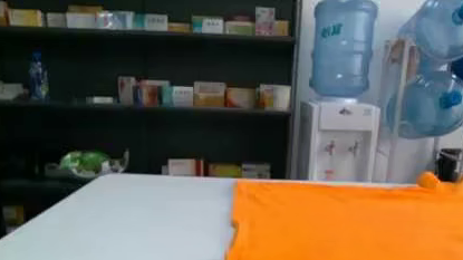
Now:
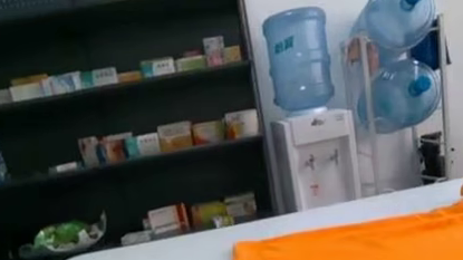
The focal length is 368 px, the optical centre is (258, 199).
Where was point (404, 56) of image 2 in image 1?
[444, 67]
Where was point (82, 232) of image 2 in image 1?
[105, 164]
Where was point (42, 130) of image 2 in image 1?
[88, 60]
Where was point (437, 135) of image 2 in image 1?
[457, 152]
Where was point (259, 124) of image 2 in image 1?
[290, 101]
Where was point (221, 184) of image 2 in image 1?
[241, 150]
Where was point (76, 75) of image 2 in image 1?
[130, 15]
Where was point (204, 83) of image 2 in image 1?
[248, 50]
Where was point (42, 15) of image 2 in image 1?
out of view
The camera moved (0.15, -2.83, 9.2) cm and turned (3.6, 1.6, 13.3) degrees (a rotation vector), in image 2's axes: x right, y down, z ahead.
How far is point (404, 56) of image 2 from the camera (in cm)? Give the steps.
In image 1: (444, 67)
Lens distortion: small
With the camera's turn undone = (444, 67) rotated by (-3.6, -1.6, -13.3) degrees = (396, 57)
Parallax in x = 396 - 404 = -8 px, too small to triangulate
Depth ≈ 155.7 cm
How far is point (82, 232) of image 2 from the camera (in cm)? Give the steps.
In image 1: (105, 164)
Lens distortion: small
With the camera's turn undone = (105, 164) rotated by (-3.6, -1.6, -13.3) degrees = (92, 224)
Parallax in x = 92 - 82 = 10 px
Pixels from centre = 92 - 258 = -166 px
Depth = (focal length × move right - pixels from centre × move ahead) / parallax = (368 × 0.15 - (-166) × 9.2) / 10 = (55.2 - (-1527.2)) / 10 = 1582.4 / 10 = 158.2 cm
